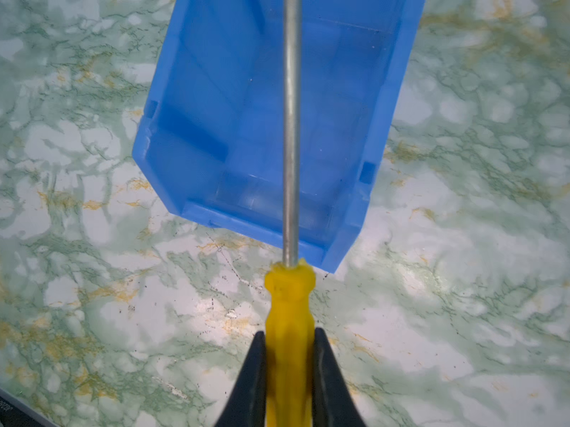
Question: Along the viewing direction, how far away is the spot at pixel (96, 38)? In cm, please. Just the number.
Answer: 28.5

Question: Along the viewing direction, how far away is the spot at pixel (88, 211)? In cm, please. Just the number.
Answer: 28.5

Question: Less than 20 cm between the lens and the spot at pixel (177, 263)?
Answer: no

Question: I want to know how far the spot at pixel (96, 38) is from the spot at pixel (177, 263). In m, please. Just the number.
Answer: 0.283

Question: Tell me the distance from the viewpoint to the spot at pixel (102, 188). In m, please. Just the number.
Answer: 0.283

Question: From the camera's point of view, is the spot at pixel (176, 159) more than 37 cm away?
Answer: no

